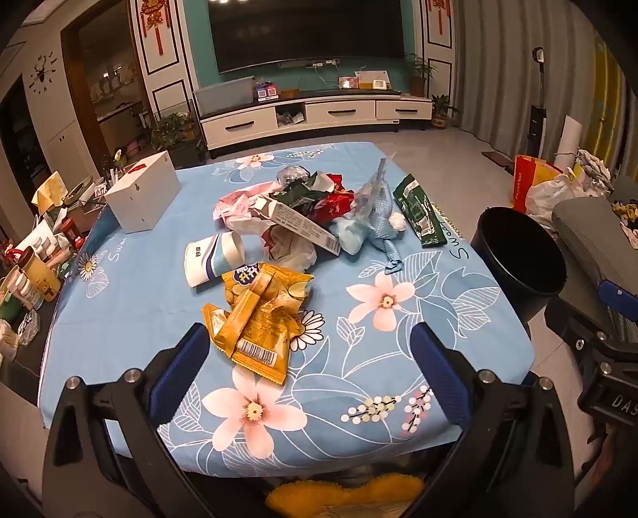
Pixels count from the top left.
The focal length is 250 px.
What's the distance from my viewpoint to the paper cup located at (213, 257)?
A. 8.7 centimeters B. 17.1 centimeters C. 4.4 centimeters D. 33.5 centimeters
D. 33.5 centimeters
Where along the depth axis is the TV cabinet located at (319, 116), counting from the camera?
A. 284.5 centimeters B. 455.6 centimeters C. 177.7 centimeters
C. 177.7 centimeters
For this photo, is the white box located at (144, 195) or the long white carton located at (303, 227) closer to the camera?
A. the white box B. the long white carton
B. the long white carton
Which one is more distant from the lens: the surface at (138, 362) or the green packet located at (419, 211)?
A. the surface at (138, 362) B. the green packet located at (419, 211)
B. the green packet located at (419, 211)
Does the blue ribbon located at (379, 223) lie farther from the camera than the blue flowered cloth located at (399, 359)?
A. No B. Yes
B. Yes
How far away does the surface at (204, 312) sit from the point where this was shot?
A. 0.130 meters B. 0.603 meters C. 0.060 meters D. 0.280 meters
D. 0.280 meters
